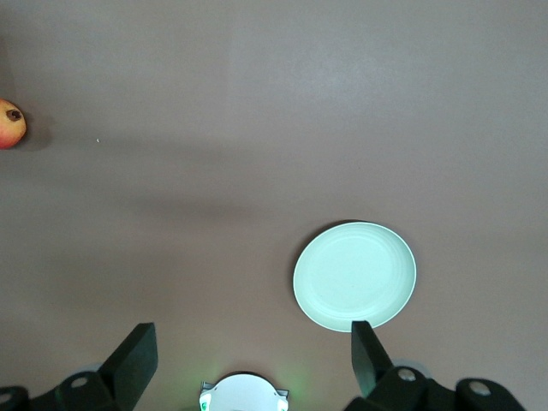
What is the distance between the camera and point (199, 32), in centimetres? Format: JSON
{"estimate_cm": 49.8}
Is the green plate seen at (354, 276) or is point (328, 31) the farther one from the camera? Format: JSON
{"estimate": "green plate seen at (354, 276)"}
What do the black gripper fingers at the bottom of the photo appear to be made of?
They appear to be made of black plastic or coated metal.
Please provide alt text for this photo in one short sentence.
A robotic gripper is positioned near a mint-green plate on a plain grey-brown surface, with a reddish fruit at the left edge.
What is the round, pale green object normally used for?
Serving or holding food
